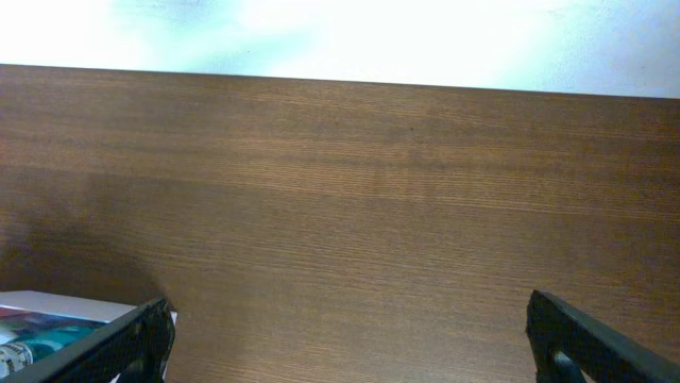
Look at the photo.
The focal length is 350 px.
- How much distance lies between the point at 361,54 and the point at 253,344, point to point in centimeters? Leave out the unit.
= 34.3
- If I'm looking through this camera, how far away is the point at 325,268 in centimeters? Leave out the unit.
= 38.7
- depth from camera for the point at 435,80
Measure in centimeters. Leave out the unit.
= 42.1
